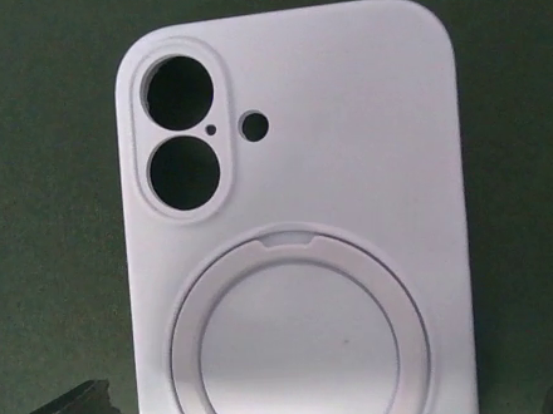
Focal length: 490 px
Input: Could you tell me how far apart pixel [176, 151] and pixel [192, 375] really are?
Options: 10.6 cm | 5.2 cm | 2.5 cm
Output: 5.2 cm
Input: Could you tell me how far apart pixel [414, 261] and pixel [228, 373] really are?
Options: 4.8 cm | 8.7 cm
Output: 4.8 cm
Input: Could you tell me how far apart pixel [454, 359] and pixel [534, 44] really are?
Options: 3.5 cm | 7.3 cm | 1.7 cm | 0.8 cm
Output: 7.3 cm
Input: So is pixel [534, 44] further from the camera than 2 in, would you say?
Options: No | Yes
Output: Yes
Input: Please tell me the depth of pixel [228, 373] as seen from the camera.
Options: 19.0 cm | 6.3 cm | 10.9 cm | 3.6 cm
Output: 10.9 cm
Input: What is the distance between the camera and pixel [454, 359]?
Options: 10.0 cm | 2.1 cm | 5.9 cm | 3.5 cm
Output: 10.0 cm
